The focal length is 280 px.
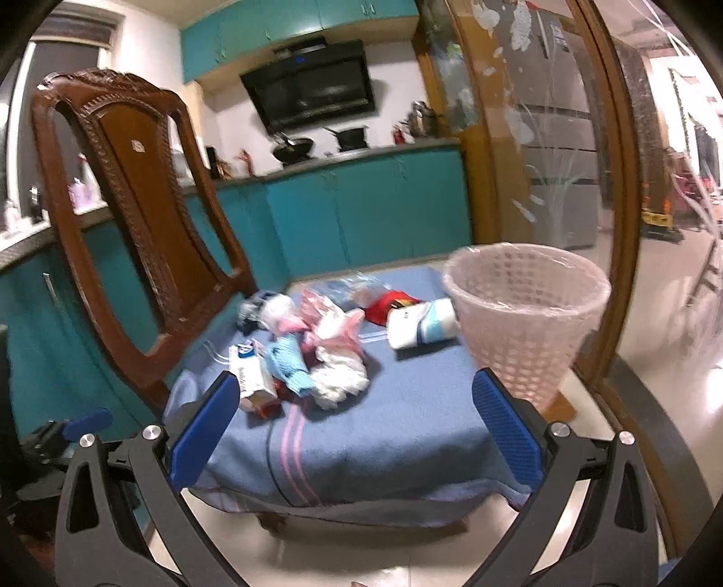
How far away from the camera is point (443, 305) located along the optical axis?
0.340m

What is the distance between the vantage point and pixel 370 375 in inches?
12.94

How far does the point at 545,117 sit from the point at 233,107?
2.301 m

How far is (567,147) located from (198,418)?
3.086 feet

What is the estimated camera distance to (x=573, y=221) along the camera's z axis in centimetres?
63.6

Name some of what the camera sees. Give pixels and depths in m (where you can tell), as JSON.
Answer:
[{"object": "carved dark wooden chair", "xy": [136, 217], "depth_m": 0.314}, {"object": "clear liner", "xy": [527, 316]}]

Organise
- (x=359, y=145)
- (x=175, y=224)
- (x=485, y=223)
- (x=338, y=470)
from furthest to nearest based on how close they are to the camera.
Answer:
(x=359, y=145) → (x=485, y=223) → (x=175, y=224) → (x=338, y=470)

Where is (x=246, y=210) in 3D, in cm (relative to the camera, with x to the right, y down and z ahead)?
(-59.5, -44.9, 136.9)

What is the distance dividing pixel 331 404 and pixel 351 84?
6.884 ft

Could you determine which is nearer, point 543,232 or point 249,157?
point 543,232

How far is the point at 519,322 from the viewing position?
0.297 meters

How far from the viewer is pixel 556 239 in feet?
2.477

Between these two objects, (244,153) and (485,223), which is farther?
(244,153)

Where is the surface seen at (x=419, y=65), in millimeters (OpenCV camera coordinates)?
(494, -1829, 1633)

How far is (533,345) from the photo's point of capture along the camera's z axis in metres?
0.307

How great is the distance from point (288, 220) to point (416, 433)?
1.703 m

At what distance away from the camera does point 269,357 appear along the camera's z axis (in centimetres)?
31.2

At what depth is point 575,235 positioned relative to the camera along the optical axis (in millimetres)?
643
